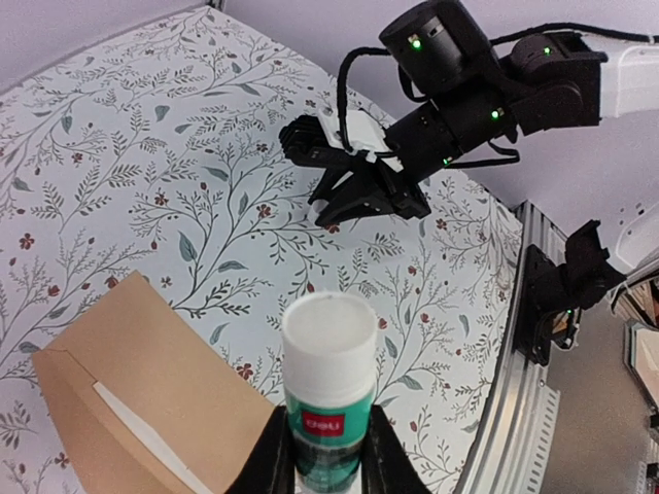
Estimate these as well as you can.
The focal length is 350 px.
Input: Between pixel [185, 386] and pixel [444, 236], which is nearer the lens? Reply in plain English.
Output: The closer one is pixel [185, 386].
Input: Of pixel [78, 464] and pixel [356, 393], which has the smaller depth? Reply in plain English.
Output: Pixel [356, 393] is nearer.
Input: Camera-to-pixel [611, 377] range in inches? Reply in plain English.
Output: Roughly 17.6 in from the viewpoint.
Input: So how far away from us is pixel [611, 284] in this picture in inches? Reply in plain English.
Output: Depth: 13.0 in.
